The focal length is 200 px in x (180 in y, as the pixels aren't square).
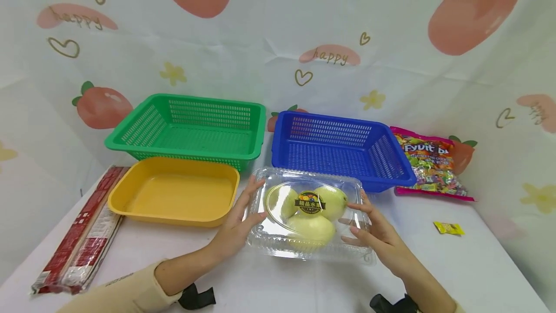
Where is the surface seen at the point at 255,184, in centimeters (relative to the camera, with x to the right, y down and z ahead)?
(-4.3, 5.3, 34.5)

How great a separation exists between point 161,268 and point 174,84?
0.550 metres

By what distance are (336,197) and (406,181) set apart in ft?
0.700

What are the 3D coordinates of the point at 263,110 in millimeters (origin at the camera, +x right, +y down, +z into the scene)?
(-54, -158, 621)

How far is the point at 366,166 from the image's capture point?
630 mm

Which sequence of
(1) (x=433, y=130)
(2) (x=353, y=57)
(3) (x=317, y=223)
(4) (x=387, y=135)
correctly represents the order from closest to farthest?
(3) (x=317, y=223)
(2) (x=353, y=57)
(4) (x=387, y=135)
(1) (x=433, y=130)

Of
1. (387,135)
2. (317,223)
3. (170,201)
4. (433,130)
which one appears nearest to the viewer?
(317,223)

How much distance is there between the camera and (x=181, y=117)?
659 millimetres

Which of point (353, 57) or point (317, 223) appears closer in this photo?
point (317, 223)

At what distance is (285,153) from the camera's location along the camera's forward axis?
0.627 meters

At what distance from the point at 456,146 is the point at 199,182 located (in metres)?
0.794

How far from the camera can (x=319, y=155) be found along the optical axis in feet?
2.108

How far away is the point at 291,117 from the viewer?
0.633 m

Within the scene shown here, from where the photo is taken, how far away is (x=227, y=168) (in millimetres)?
553

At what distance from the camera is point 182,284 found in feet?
0.955

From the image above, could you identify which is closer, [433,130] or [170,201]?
[170,201]

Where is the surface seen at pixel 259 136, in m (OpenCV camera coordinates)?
(-0.054, -0.056, 0.522)

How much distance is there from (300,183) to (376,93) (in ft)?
1.415

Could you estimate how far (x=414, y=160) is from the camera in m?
0.591

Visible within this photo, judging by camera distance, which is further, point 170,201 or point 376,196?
point 376,196

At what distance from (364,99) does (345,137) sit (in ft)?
0.466

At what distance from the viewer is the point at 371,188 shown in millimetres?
539

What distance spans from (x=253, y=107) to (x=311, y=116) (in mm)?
182
